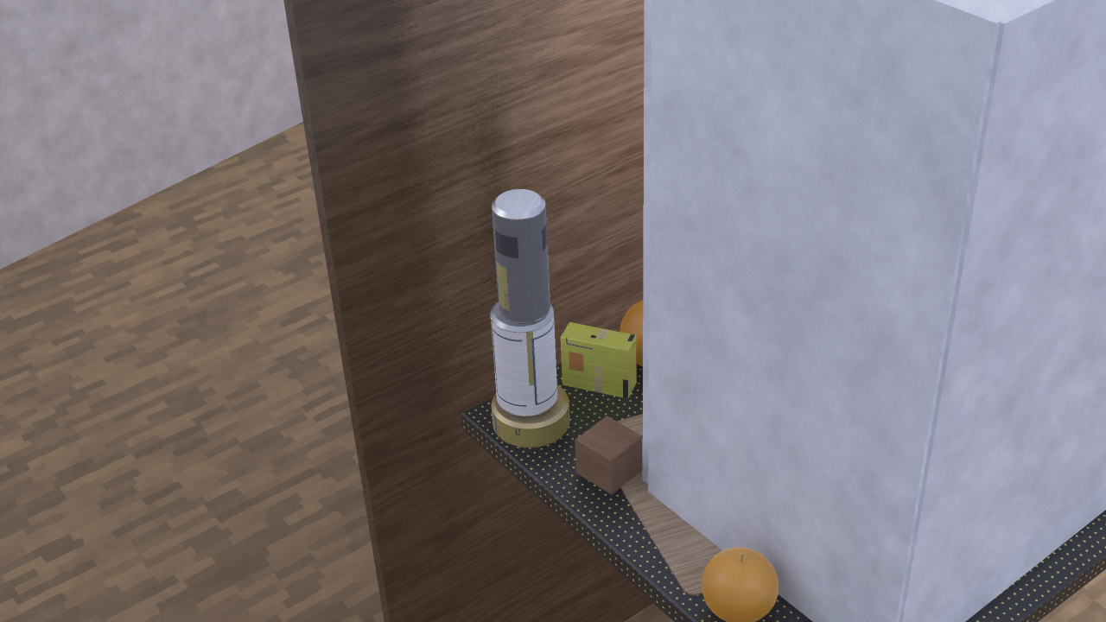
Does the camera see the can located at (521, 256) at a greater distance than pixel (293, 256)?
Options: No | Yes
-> No
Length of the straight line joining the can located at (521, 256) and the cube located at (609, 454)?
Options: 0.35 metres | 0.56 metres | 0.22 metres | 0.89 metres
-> 0.22 metres
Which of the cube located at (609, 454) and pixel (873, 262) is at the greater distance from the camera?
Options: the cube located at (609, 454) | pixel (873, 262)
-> the cube located at (609, 454)
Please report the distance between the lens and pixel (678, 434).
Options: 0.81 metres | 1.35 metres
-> 1.35 metres
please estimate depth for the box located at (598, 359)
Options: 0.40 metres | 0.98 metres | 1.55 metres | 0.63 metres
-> 1.55 metres
